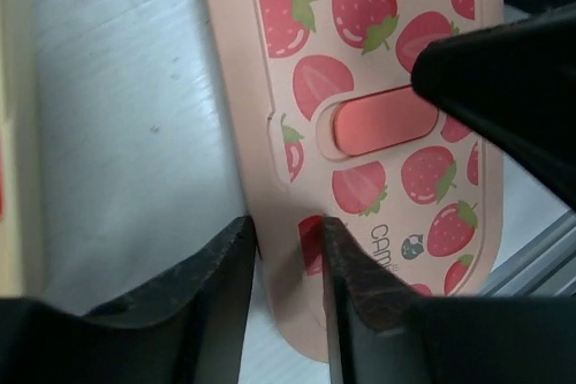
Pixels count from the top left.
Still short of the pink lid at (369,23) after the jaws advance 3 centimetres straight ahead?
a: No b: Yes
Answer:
b: Yes
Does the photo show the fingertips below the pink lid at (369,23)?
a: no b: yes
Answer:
b: yes
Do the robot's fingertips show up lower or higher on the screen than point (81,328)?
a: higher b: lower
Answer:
a: higher
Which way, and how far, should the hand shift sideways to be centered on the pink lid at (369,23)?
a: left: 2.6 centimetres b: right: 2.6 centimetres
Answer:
b: right: 2.6 centimetres
